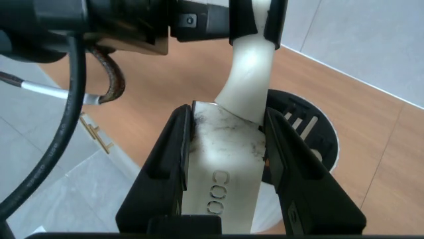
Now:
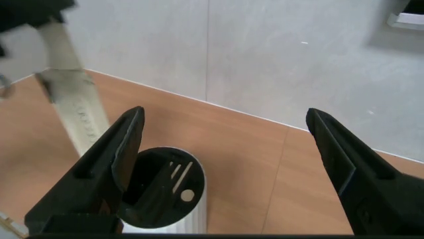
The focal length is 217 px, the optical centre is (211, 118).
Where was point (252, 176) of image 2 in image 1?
[350, 149]
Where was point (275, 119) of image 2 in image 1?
[389, 89]
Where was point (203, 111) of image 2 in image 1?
[294, 63]
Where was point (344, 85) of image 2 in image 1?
out of view
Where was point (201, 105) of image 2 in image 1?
[292, 54]
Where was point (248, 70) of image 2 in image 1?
[380, 17]
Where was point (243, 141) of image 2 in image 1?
[342, 107]
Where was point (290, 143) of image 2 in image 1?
[404, 123]
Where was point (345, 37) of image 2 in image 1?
out of view
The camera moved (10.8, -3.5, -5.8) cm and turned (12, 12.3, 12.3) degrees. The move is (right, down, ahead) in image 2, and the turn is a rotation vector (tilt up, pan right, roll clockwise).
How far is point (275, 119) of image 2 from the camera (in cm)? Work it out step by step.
Same point in image 1: (389, 89)
Lens distortion: small
With the camera's turn undone = (389, 89) rotated by (-12, -12.3, -12.3) degrees = (316, 108)
Parallax in x = 316 - 275 = 41 px
Pixels from centre = 316 - 211 = 105 px
Depth = (focal length × move right - pixels from centre × move ahead) / parallax = (217 × 10.8 - 105 × (-5.8)) / 41 = (2343.6 - (-609)) / 41 = 2952.6 / 41 = 72.0 cm
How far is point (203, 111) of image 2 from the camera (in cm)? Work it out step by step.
Same point in image 1: (294, 63)
Lens distortion: small
With the camera's turn undone = (294, 63) rotated by (-12, -12.3, -12.3) degrees = (235, 101)
Parallax in x = 235 - 203 = 32 px
Pixels from centre = 235 - 211 = 24 px
Depth = (focal length × move right - pixels from centre × move ahead) / parallax = (217 × 10.8 - 24 × (-5.8)) / 32 = (2343.6 - (-139.2)) / 32 = 2482.8 / 32 = 77.6 cm
